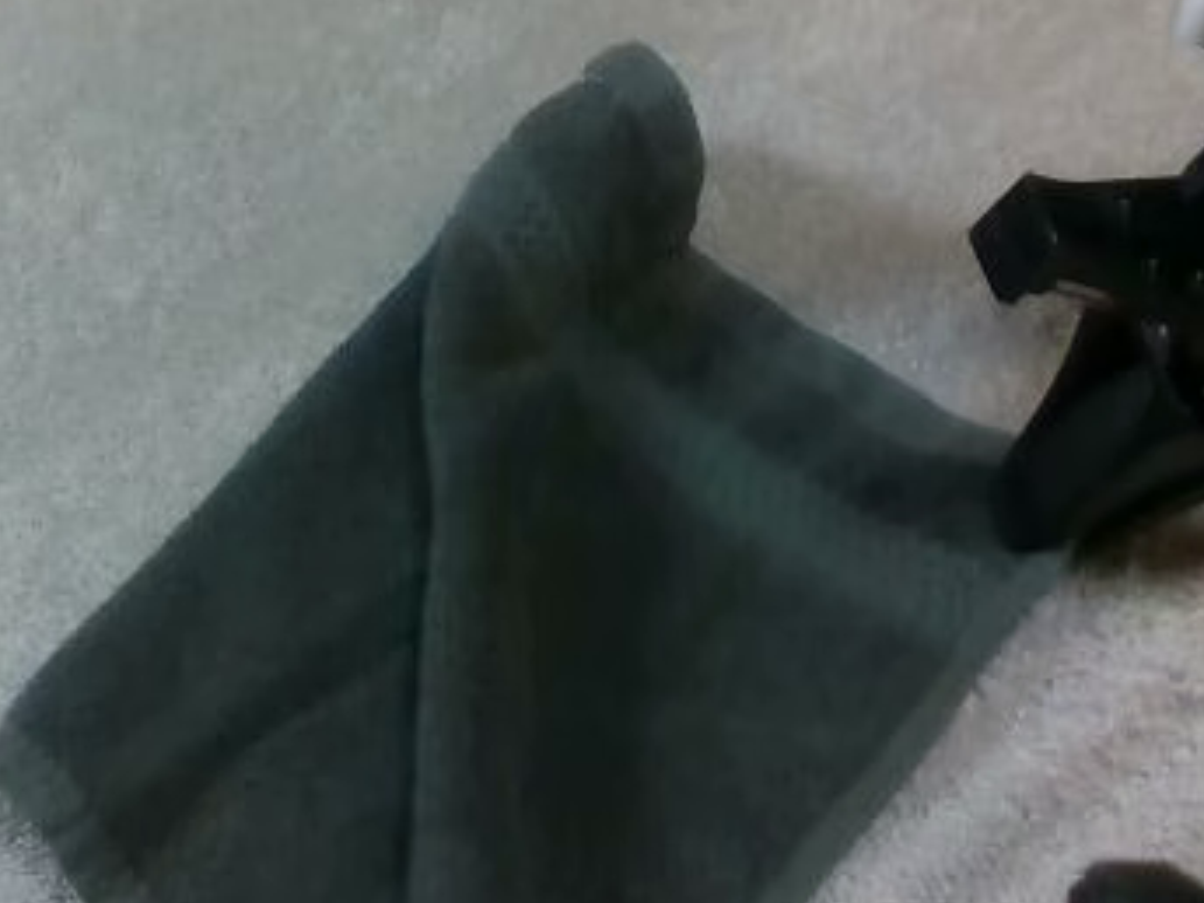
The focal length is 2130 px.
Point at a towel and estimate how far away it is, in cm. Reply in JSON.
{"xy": [456, 761], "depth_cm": 47.3}
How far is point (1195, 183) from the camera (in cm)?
44.2
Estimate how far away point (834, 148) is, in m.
0.598
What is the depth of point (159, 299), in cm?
58.1
